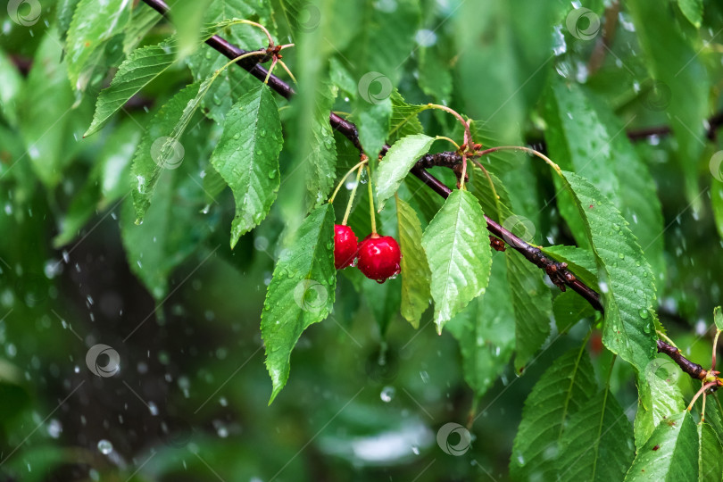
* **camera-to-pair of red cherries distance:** 440 mm
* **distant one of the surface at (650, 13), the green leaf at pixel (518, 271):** the green leaf at pixel (518, 271)
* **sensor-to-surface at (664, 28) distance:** 249 mm
